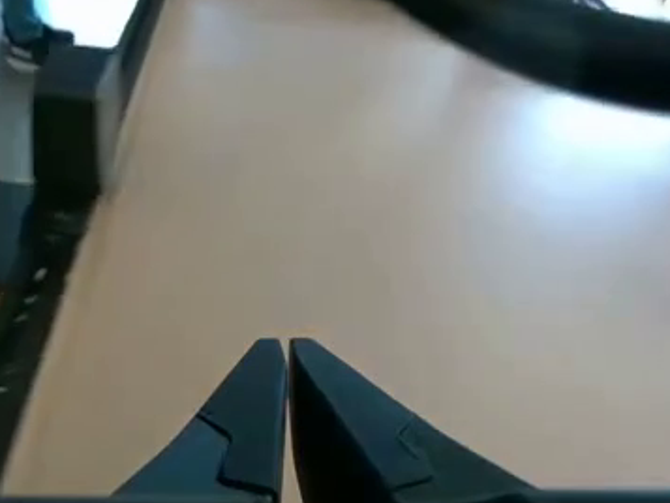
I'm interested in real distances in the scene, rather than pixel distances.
What's the as-the-crow-flies distance from the spot at (318, 303) to the spot at (430, 336)?

About 0.045 meters

The spot at (318, 303) or the spot at (562, 276): which one is nearer the camera?

The spot at (318, 303)

What's nearer the camera in this picture, the spot at (479, 119) or the spot at (130, 154)?

The spot at (130, 154)

Is the spot at (60, 128) at less than 0.52 meters from the camera?

Yes

Is the spot at (430, 336) out past 0.11 meters from the camera?

Yes

